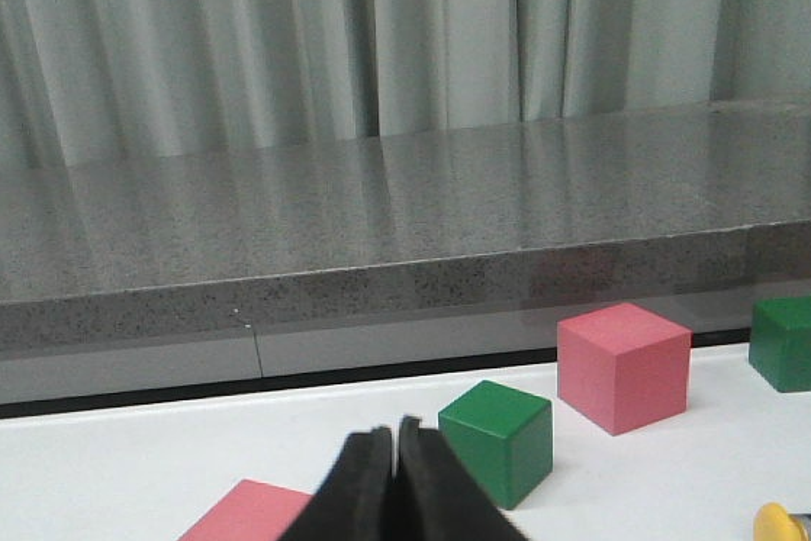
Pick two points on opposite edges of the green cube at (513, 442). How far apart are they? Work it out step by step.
Actual span ≈ 6.6 cm
Endpoints: (468, 391), (544, 477)
Span in the image = sqrt((544 - 468)^2 + (477 - 391)^2) = 115 px
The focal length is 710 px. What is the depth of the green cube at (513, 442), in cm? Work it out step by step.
Depth = focal length * actual span / span in the image = 710 * 6.6 / 115 = 40.7 cm
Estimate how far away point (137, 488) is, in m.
0.46
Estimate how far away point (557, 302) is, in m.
0.53
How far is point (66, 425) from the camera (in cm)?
54.8
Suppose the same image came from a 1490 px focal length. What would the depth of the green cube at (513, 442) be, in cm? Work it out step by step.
Depth = focal length * actual span / span in the image = 1490 * 6.6 / 115 = 85.5 cm
